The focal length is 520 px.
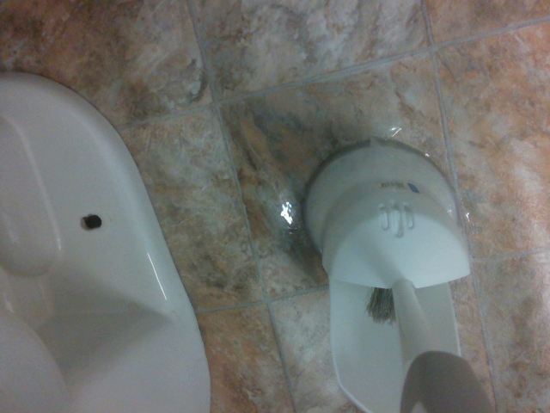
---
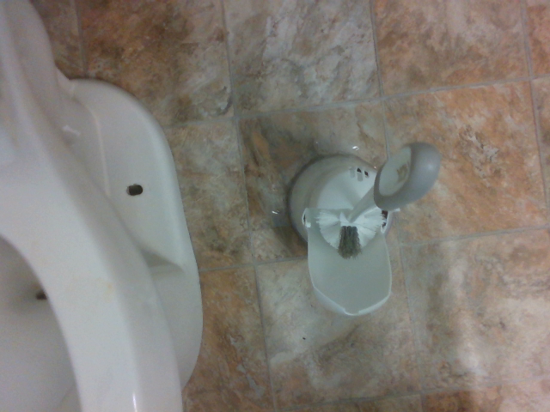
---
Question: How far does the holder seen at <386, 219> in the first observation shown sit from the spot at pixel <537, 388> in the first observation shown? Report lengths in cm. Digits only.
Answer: 30.6

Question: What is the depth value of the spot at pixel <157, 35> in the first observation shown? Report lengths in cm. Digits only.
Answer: 45.7

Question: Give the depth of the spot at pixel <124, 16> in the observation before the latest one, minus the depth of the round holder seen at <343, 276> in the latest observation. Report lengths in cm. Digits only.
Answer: -9.5

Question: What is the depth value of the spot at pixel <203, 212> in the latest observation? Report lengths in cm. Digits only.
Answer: 68.7

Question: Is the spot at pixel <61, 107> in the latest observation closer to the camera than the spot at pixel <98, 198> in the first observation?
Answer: no

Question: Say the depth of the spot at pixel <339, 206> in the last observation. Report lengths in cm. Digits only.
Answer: 51.1

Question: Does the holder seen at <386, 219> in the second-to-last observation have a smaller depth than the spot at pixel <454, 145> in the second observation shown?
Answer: yes

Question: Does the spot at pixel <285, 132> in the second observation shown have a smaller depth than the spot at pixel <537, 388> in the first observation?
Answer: no

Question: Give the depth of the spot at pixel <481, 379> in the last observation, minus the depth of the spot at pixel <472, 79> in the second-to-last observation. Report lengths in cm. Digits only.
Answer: 24.1

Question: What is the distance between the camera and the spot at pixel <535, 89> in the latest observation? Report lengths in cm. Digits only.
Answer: 67.4

